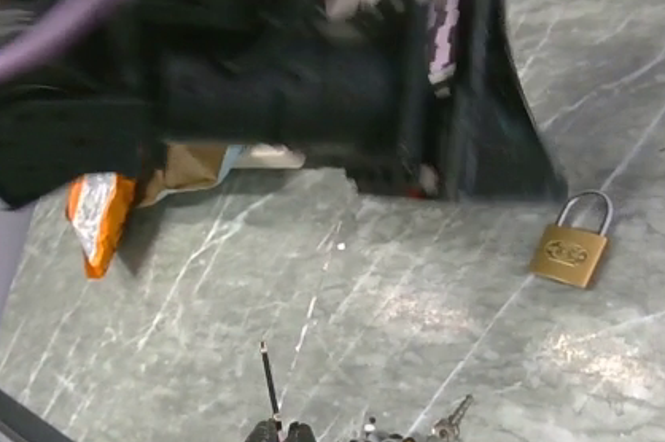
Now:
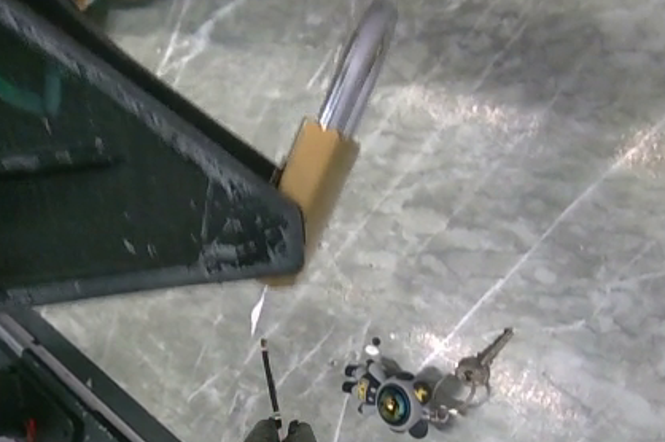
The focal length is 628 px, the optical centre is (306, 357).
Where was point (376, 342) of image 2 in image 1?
[372, 421]
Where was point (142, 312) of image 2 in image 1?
[174, 426]
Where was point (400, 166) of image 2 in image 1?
[385, 294]
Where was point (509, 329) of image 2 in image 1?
[470, 395]
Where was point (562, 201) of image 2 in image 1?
[497, 305]
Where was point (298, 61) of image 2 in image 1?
[310, 232]
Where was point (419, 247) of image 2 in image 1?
[401, 347]
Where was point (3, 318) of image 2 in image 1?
out of view
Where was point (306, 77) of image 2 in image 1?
[316, 242]
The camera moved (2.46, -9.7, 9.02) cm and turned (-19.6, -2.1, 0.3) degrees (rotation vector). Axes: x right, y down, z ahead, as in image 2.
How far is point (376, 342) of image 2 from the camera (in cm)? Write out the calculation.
Match in image 1: (372, 421)
Lens distortion: small
Corrected for the turn = (372, 421) rotated by (19.6, 2.1, -0.3) degrees = (397, 202)
Parallax in y = 202 - 342 = -140 px
Pixels from centre = 202 - 357 = -155 px
Depth = (focal length · move down - pixels from centre · move ahead) / parallax = (628 · (-9.7) - (-155) · 9.02) / (-140) = (-6091.6 - (-1398.1)) / (-140) = -4693.5 / (-140) = 33.5 cm
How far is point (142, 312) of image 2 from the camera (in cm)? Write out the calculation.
Match in image 1: (174, 426)
Lens distortion: small
Corrected for the turn = (174, 426) rotated by (19.6, 2.1, -0.3) degrees = (195, 209)
Parallax in y = 209 - 312 = -103 px
Pixels from centre = 209 - 357 = -148 px
Depth = (focal length · move down - pixels from centre · move ahead) / parallax = (628 · (-9.7) - (-148) · 9.02) / (-103) = (-6091.6 - (-1334.96)) / (-103) = -4756.64 / (-103) = 46.2 cm
